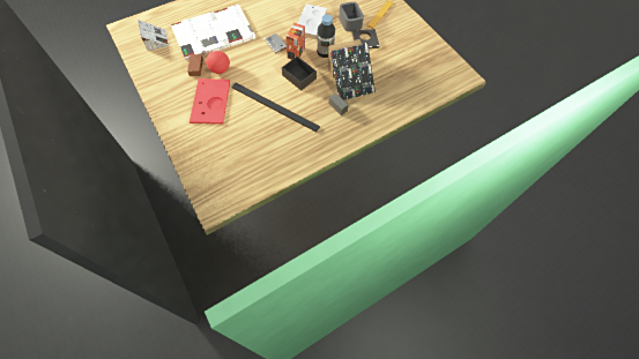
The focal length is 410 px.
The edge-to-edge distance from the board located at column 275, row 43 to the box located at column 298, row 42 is 0.016 m.
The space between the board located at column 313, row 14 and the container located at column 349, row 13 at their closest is 0.043 m.
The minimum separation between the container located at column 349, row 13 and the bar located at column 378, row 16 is 0.016 m.
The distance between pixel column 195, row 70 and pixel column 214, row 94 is 0.096 m.
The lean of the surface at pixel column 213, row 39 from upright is 90°.
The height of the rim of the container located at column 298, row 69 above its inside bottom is 0.035 m.
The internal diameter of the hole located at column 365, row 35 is 0.037 m.
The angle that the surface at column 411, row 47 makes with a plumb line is 90°.
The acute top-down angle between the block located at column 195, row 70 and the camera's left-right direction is 89°.
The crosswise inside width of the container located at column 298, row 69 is 0.059 m.
